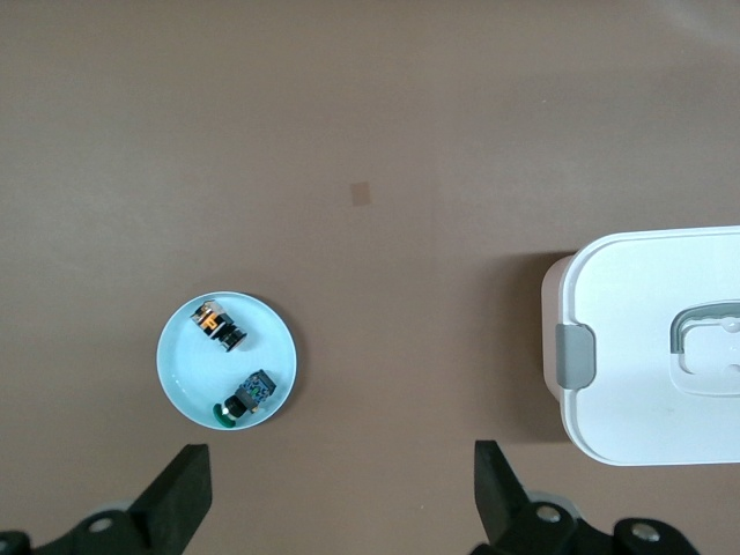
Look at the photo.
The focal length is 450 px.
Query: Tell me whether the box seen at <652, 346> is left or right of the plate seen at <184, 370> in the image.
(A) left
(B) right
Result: B
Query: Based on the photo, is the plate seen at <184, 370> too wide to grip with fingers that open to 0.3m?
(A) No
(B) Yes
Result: A
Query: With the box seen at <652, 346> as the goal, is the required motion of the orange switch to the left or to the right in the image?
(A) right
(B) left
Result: A
